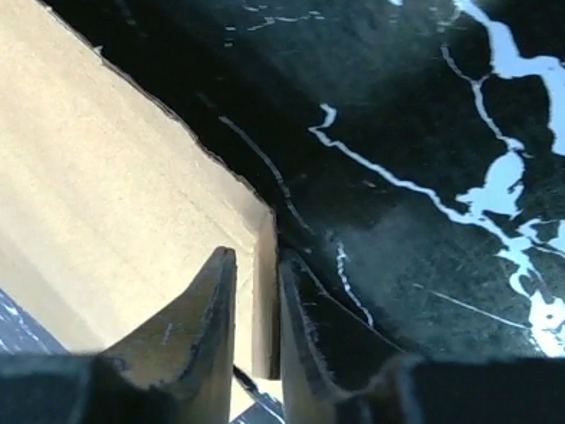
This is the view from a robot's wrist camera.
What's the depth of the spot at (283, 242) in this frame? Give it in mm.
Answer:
182 millimeters
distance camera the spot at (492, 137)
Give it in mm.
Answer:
118 millimeters
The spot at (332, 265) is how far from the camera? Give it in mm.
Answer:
174 millimeters
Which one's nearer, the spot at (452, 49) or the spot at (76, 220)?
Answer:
The spot at (452, 49)
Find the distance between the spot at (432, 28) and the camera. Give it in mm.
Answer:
111 millimeters
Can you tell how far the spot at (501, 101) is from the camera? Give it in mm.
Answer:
112 millimeters
